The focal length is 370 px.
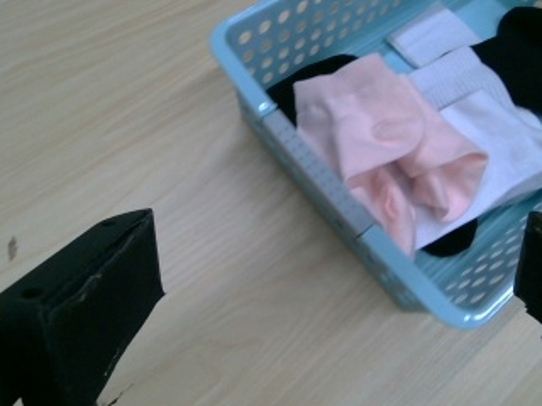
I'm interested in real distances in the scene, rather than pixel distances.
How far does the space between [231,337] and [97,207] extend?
0.130 metres

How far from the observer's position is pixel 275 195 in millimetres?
269

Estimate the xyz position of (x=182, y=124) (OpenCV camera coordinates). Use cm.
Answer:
(-6.7, -6.0, 28.9)

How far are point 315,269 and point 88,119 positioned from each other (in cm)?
20.5

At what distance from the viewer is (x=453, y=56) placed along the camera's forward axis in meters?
0.275

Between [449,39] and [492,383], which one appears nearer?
[492,383]

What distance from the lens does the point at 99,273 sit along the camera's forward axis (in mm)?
69

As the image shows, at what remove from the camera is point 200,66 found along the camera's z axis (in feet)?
1.008

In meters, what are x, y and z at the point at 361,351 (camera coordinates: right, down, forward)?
(0.058, 0.095, 0.232)

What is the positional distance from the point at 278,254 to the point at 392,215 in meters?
0.081

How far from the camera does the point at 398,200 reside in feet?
0.767

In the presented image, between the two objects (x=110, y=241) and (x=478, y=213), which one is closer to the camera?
(x=110, y=241)

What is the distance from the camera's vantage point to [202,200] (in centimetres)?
26.8

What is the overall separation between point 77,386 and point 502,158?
27.8 centimetres

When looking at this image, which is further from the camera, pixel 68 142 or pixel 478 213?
pixel 68 142

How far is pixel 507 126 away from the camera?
24.8cm

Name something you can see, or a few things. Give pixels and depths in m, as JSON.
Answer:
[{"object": "pink cloth", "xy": [385, 148], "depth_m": 0.225}, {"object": "basket", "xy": [317, 173], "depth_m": 0.184}]

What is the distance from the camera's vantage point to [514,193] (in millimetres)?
247
